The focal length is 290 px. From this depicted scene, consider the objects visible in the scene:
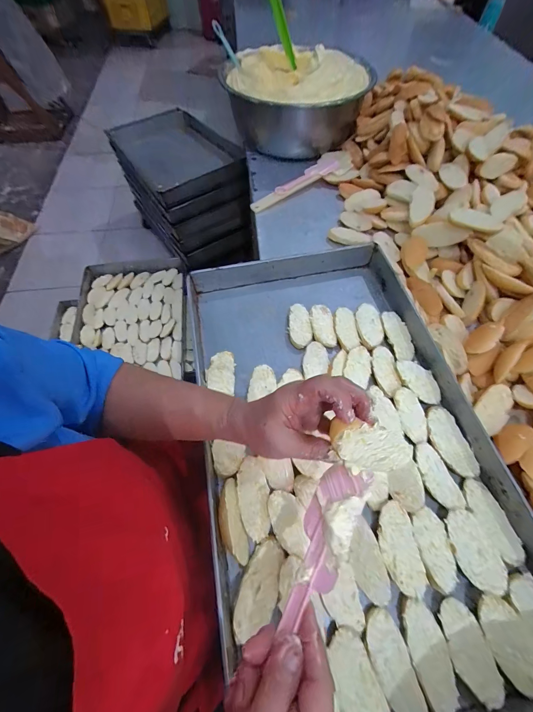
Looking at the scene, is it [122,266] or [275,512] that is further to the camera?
[122,266]

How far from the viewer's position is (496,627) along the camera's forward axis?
0.986ft

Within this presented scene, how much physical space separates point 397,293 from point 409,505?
1.118 ft

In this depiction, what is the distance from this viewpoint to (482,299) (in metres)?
0.507

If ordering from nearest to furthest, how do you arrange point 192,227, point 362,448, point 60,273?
point 362,448
point 192,227
point 60,273

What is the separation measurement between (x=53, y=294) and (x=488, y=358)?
1.773 meters

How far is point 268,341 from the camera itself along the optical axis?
506 mm

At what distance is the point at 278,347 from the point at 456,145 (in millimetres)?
591

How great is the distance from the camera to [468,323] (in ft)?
1.681

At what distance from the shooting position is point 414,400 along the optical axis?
0.424 meters

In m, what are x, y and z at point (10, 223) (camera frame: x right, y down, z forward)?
(-1.416, -0.735, 1.599)

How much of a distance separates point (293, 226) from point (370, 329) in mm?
314

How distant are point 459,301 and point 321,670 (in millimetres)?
563

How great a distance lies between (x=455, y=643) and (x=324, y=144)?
0.960 meters

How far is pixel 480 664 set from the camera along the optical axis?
0.952ft

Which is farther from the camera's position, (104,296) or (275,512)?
(104,296)

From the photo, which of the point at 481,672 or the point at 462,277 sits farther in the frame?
the point at 462,277

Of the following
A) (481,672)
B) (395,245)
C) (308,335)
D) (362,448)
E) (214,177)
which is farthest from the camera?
(214,177)

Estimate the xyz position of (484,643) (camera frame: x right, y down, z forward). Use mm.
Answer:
(223, 295, 296)

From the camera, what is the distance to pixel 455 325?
1.596ft

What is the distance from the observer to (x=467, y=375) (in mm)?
438

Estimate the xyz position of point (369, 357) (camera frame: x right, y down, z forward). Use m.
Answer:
(0.165, 0.002, 0.464)

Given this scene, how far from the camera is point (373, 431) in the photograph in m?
0.242
